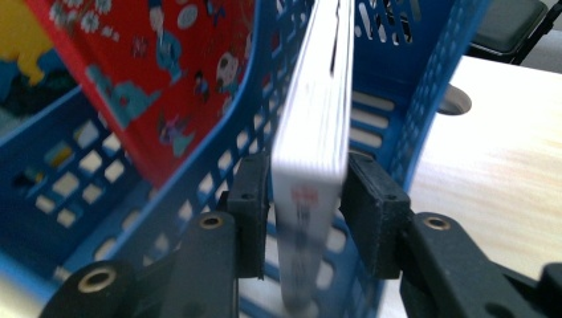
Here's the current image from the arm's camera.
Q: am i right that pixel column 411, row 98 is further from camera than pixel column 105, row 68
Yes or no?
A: Yes.
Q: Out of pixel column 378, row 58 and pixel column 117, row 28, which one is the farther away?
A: Pixel column 378, row 58.
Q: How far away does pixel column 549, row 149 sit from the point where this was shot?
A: 238 mm.
